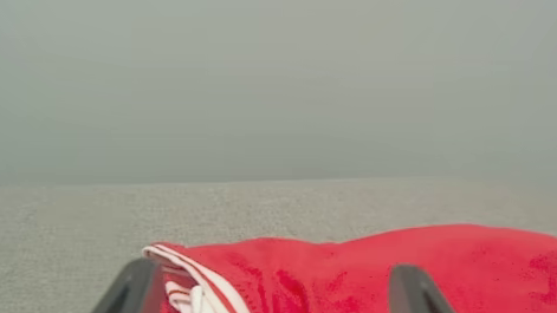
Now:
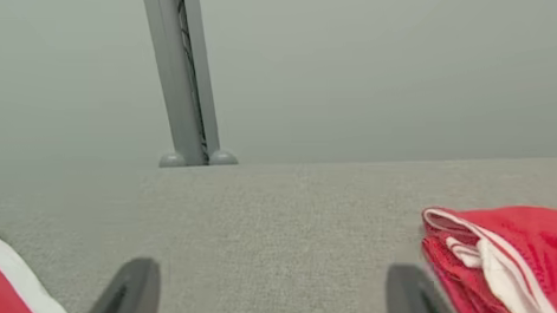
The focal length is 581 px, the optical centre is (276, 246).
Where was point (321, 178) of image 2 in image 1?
[47, 205]
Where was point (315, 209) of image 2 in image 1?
[22, 245]
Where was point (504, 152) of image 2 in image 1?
[295, 173]
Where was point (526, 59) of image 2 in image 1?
[310, 76]
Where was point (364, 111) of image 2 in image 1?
[144, 126]
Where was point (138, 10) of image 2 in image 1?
out of view
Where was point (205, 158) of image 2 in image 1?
out of view
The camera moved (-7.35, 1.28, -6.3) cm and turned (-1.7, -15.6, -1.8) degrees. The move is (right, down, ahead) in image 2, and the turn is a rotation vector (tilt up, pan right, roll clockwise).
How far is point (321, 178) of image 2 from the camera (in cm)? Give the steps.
Same point in image 1: (47, 205)
Lens distortion: small
Corrected for the turn = (47, 205) rotated by (1.7, 15.6, 1.8) degrees = (217, 186)
Disparity in x = 217 − 321 = -104 px
Pixels from centre = 217 − 276 = -59 px
Depth = (focal length × move right − pixels from centre × move ahead) ÷ disparity = (581 × (-7.35) − (-59) × (-6.3)) ÷ (-104) = (-4270.35 − 371.7) ÷ (-104) = -4642.05 ÷ (-104) = 44.6 cm
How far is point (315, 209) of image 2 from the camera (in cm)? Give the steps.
Same point in image 1: (22, 245)
Lens distortion: small
Corrected for the turn = (22, 245) rotated by (1.7, 15.6, 1.8) degrees = (194, 223)
Disparity in x = 194 − 315 = -121 px
Pixels from centre = 194 − 276 = -82 px
Depth = (focal length × move right − pixels from centre × move ahead) ÷ disparity = (581 × (-7.35) − (-82) × (-6.3)) ÷ (-121) = (-4270.35 − 516.6) ÷ (-121) = -4786.95 ÷ (-121) = 39.6 cm
